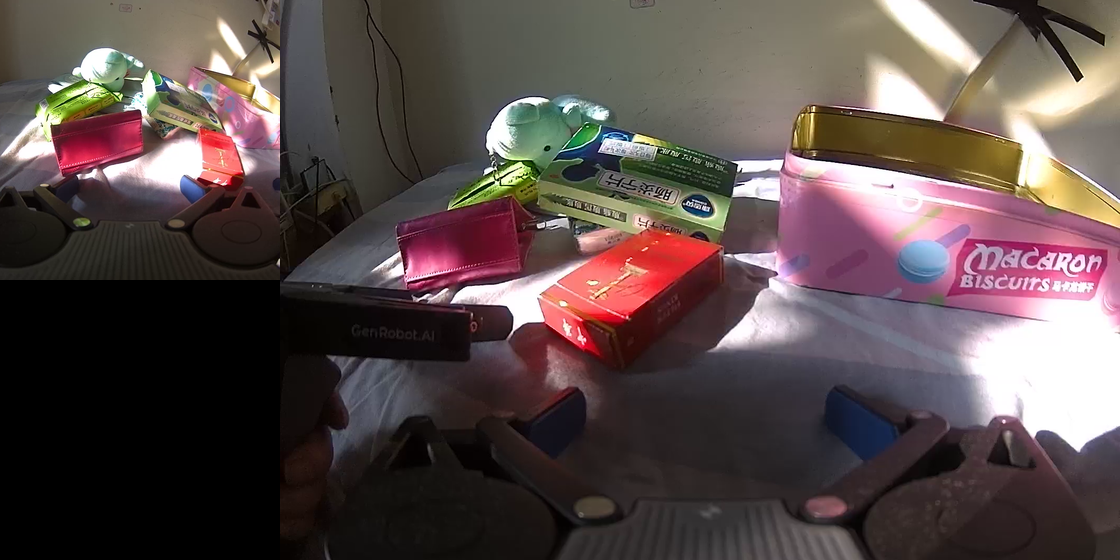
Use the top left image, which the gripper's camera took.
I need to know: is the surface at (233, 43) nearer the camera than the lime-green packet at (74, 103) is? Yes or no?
no

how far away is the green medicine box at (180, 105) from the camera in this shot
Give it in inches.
Around 7.8 in.

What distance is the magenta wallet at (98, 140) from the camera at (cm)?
The magenta wallet at (98, 140) sits about 15.6 cm away.

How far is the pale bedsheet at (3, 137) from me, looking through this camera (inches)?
Depth: 7.0 in.

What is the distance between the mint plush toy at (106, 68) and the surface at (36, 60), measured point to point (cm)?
34.7 cm or so.

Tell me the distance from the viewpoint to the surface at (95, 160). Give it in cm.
The depth is 15.9 cm.

